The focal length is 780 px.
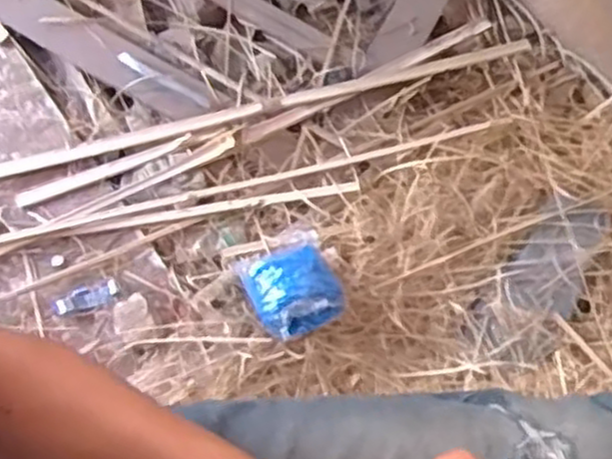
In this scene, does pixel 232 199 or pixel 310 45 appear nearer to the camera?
pixel 232 199

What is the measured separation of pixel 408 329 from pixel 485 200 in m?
0.20

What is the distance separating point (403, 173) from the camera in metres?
1.04

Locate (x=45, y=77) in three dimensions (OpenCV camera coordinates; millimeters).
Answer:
(-365, -214, 1086)

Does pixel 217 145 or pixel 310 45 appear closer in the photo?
pixel 217 145

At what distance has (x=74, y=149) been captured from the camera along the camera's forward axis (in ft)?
3.37

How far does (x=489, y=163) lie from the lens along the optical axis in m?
1.07

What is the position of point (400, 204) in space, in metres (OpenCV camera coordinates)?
(0.124, -0.033, 1.025)

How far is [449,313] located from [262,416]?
0.45 metres

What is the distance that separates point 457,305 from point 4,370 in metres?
0.67

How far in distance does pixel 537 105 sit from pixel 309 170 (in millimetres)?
346

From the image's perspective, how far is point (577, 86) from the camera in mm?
1142

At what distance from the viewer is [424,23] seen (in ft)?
3.73

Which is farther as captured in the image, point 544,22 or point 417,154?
point 544,22

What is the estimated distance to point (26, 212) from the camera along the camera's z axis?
38.94 inches

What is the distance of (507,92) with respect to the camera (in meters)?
1.12

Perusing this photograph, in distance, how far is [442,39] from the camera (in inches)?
44.01

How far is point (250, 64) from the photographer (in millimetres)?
1124

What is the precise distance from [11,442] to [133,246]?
0.57 meters

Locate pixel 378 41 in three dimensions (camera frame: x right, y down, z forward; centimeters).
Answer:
(10.5, -27.1, 112.7)

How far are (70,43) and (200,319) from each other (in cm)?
44.6
